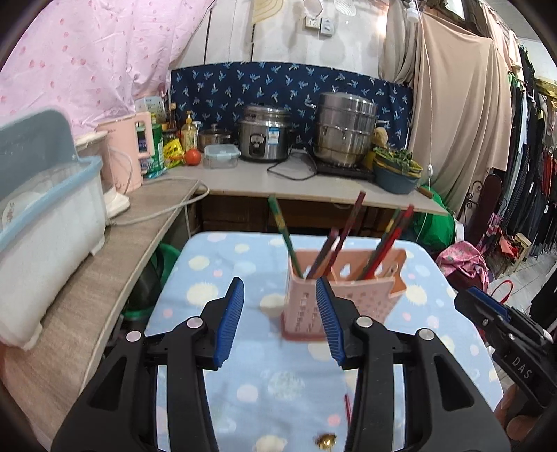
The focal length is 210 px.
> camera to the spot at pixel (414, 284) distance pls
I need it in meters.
approx. 0.416 meters
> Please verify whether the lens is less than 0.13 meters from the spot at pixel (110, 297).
no
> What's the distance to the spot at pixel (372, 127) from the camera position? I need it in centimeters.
approx. 80.1 centimeters
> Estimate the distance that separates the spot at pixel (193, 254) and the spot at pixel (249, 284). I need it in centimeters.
approx. 15.7 centimeters
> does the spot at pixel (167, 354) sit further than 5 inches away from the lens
no
